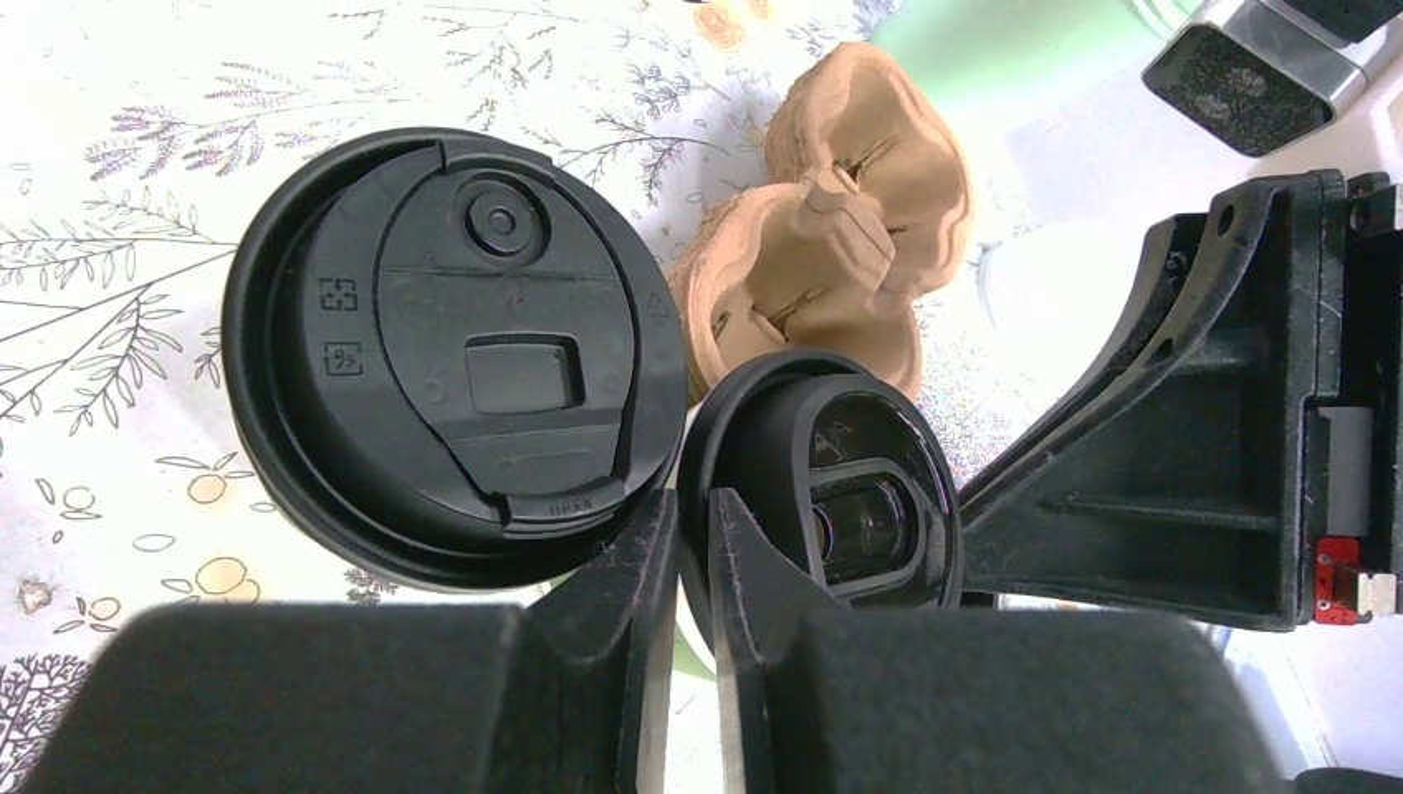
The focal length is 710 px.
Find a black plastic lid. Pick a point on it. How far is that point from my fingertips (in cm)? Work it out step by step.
Where the fingertips would meet: at (694, 495), depth ~ 14.9 cm
Black plastic lid: at (455, 331), depth ~ 11.6 cm
Ahead = object depth - fingertip depth = 11.6 - 14.9 = -3.3 cm
Right of the fingertips ~ -3.9 cm
Down from the fingertips ~ -3.1 cm
Distance = sqrt(ahead**2 + right**2 + down**2) = sqrt((-3.3)**2 + (-3.9)**2 + (-3.1)**2) = 6.0 cm
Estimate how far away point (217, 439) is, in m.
0.198
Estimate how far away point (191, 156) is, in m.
0.211
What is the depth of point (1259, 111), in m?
0.176
